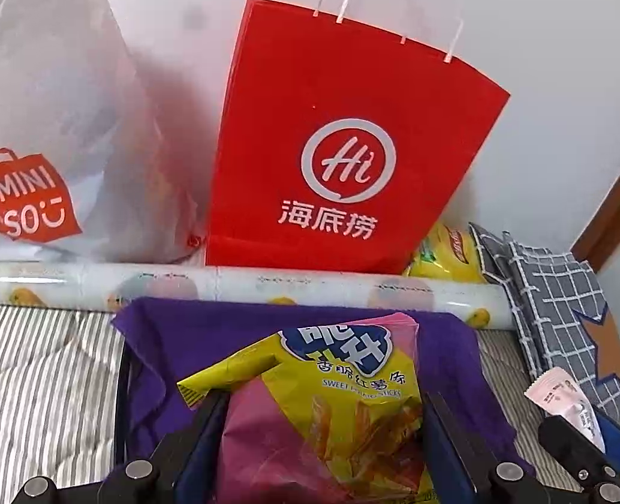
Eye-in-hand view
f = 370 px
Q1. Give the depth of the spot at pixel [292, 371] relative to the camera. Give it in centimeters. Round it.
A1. 10 centimeters

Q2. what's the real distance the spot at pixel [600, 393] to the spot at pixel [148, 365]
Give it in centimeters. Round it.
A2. 55 centimeters

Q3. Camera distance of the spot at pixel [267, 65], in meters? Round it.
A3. 0.25 meters

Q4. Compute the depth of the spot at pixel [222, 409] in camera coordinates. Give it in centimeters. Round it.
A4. 9 centimeters

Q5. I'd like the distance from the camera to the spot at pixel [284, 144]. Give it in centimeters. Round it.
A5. 30 centimeters

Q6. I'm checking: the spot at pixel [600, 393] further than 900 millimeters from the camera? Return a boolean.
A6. false

